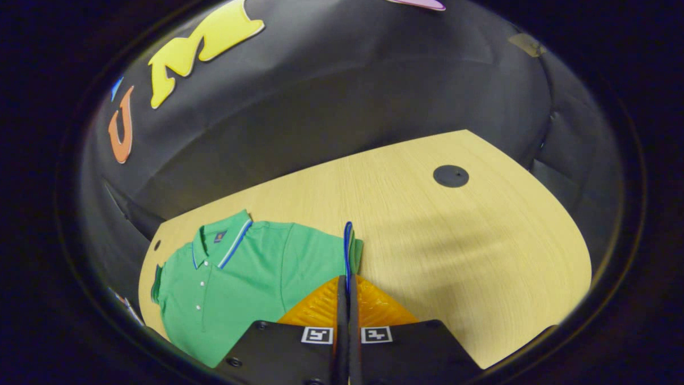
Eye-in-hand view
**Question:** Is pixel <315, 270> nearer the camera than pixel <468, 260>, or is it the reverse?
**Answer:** Pixel <468, 260> is in front.

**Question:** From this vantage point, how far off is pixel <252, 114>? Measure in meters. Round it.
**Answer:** Roughly 0.27 metres from the viewpoint.

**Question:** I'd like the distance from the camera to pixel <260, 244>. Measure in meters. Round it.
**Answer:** Roughly 0.24 metres from the viewpoint.

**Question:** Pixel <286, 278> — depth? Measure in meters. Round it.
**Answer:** Somewhere near 0.18 metres.

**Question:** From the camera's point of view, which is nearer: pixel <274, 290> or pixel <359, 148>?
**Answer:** Closer: pixel <274, 290>

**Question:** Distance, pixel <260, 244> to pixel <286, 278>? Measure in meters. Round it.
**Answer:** 0.09 metres

